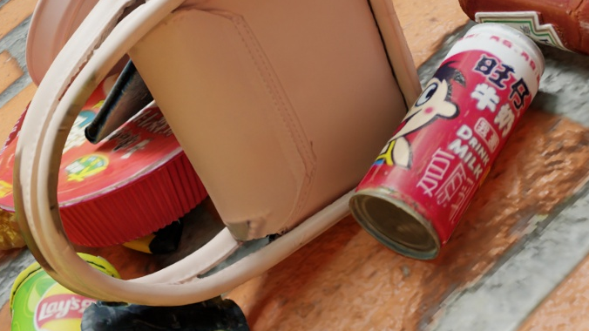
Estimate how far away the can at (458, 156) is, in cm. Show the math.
Edge pixels: (518, 29), (382, 244)
Actual size ≈ 13.9 cm
Size in pixels = √((518 - 382)² + (244 - 29)²) = 254 px
Focal length ≈ 800 px
Depth = focal length × actual size / size in pixels = 800 × 13.9 / 254 = 43.8 cm
